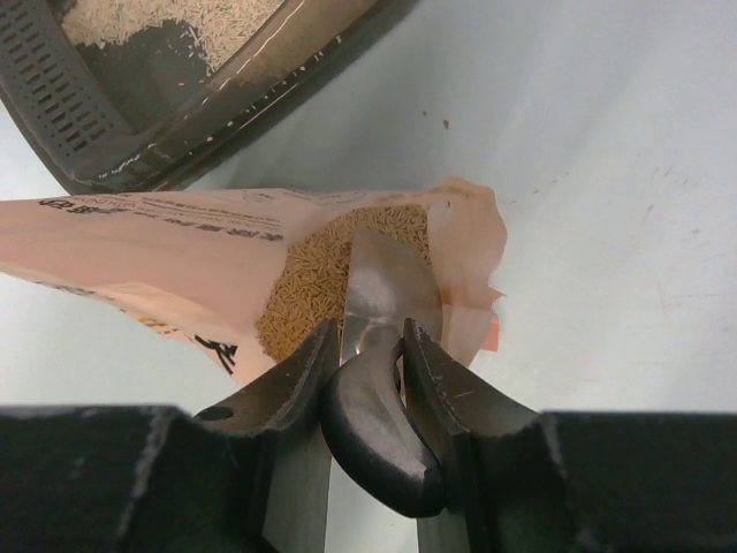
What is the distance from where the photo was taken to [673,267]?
32.8cm

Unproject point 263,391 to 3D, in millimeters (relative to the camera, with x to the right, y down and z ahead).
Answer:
(-22, 22, 88)

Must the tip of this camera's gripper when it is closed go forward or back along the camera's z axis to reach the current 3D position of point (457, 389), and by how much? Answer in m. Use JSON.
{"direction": "back", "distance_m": 0.062}

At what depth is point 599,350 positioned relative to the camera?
335mm

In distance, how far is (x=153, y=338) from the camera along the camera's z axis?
39.8 cm

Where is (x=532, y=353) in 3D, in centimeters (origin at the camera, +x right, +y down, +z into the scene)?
(12.2, 5.6, 34.3)

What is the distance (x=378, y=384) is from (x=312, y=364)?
0.016 meters

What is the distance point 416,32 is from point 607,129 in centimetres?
17.0

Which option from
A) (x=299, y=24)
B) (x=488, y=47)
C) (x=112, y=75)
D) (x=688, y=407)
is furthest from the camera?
(x=112, y=75)

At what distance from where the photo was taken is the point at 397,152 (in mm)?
365

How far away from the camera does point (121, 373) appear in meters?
0.402

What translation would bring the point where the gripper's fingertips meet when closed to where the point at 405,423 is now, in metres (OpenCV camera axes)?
(0.008, 0.013, -0.055)

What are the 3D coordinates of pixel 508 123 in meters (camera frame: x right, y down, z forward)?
(0.105, -0.122, 0.351)

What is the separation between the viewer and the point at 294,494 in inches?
2.72

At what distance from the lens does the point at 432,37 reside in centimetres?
36.3

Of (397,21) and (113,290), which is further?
(397,21)

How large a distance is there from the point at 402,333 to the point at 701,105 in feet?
1.070

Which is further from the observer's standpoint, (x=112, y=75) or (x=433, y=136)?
(x=112, y=75)

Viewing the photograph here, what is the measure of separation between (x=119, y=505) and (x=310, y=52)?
0.328 meters

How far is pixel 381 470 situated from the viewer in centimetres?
8.4

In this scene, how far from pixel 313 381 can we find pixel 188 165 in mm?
283

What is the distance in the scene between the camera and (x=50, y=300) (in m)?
0.416

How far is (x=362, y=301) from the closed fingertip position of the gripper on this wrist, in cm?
1.1

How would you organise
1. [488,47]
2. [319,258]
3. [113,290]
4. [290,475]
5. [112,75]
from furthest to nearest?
[112,75]
[488,47]
[319,258]
[113,290]
[290,475]

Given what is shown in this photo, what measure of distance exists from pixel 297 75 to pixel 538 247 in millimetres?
217

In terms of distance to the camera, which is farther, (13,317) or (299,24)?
(13,317)

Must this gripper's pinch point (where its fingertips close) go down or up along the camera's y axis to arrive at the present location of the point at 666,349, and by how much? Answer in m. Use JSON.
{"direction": "down", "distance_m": 0.035}
